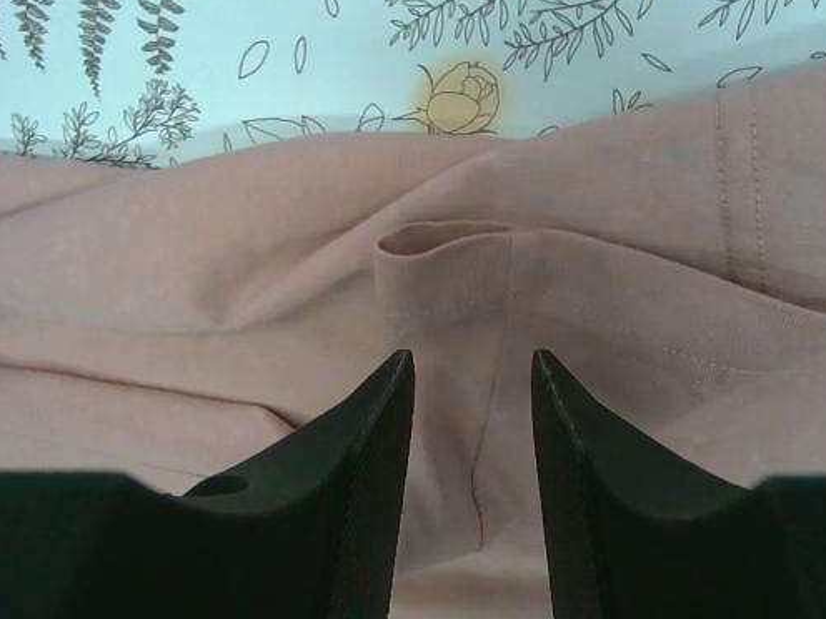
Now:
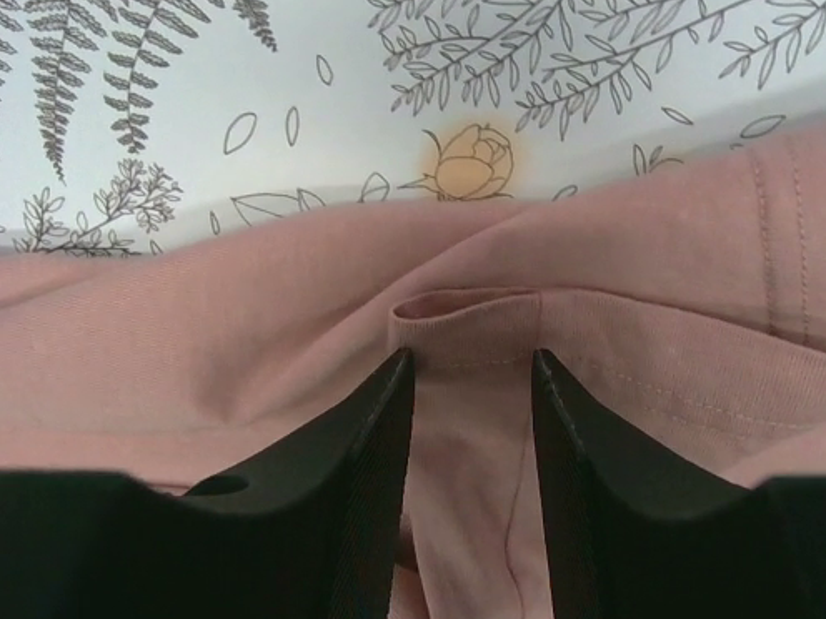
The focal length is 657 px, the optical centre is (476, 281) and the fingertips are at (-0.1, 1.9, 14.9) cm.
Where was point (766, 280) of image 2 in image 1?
[724, 223]
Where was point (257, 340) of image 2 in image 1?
[252, 253]
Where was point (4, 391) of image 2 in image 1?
[31, 281]
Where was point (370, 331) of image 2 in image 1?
[356, 258]
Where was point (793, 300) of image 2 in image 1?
[749, 244]
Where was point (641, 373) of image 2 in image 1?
[603, 312]
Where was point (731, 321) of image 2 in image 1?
[691, 265]
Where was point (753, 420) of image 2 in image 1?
[708, 363]
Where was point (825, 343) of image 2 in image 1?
[781, 292]
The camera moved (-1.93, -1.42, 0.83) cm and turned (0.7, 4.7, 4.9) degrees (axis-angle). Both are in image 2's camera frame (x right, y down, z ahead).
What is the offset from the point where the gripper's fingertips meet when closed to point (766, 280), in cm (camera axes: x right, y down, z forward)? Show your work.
Same point in image 1: (724, 223)
Lens distortion: small
Without the rotation = (724, 223) rotated by (-0.7, -4.7, -4.9) degrees = (659, 214)
Disparity in x = 659 - 766 = -107 px
Pixels from centre = 659 - 476 = 183 px
Depth = (focal length · move right - pixels from centre · move ahead) / disparity = (657 · (-1.93) - 183 · 0.83) / (-107) = (-1268.01 - 151.89) / (-107) = -1419.9 / (-107) = 13.3 cm
Right of the camera = (x - centre x) · depth / focal length = (766 - 476) · 13.3 / 657 = 5.9 cm
Down from the camera = (y - centre y) · depth / focal length = (280 - 281) · 13.3 / 657 = 0.0 cm
Offset = (right, down, depth) - fingertips = (5.9, 0.0, 13.3) - (-0.1, 1.9, 14.9) = (6.0, -1.9, -1.6) cm
Between the fingers? no
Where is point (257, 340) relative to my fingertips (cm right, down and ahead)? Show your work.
Same point in image 1: (252, 253)
Lens distortion: small
Without the rotation = (252, 253) rotated by (-0.7, -4.7, -4.9) degrees = (189, 282)
Disparity in x = 189 - 257 = -68 px
Pixels from centre = 189 - 476 = -287 px
Depth = (focal length · move right - pixels from centre · move ahead) / disparity = (657 · (-1.93) - (-287) · 0.83) / (-68) = (-1268.01 - (-238.21)) / (-68) = -1029.8 / (-68) = 15.1 cm
Right of the camera = (x - centre x) · depth / focal length = (257 - 476) · 15.1 / 657 = -5.0 cm
Down from the camera = (y - centre y) · depth / focal length = (340 - 281) · 15.1 / 657 = 1.4 cm
Offset = (right, down, depth) - fingertips = (-5.0, 1.4, 15.1) - (-0.1, 1.9, 14.9) = (-4.9, -0.5, 0.2) cm
Between the fingers? maybe
